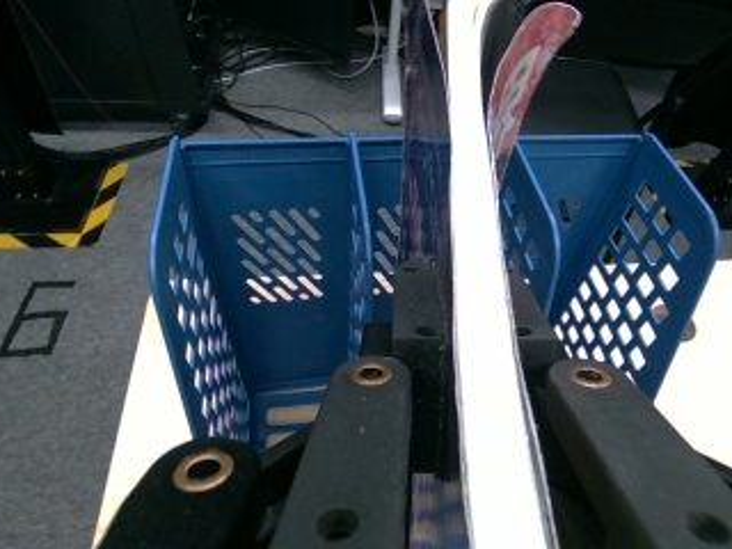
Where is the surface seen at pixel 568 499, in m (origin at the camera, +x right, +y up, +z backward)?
(0.027, -0.030, -0.064)

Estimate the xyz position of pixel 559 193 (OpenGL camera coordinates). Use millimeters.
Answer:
(118, 50, -294)

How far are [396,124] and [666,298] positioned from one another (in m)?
1.69

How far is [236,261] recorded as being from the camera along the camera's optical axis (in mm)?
313

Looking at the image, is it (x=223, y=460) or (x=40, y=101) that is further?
(x=40, y=101)

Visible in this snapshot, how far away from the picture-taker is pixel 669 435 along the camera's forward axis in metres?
0.06

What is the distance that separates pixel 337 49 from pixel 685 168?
137.3 centimetres

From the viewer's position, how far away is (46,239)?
1354 millimetres

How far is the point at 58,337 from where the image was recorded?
46.76 inches

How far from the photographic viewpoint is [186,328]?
23.6cm

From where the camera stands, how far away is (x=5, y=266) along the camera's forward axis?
4.295 feet

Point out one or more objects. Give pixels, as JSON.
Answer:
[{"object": "magazine", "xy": [474, 172]}]

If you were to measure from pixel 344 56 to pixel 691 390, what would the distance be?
184.7 centimetres

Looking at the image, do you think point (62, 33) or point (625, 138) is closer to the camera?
point (625, 138)

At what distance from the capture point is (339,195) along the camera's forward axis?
0.28m

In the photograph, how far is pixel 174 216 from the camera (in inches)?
8.91

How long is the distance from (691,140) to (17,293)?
2.06 m

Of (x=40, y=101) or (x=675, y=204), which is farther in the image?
(x=40, y=101)
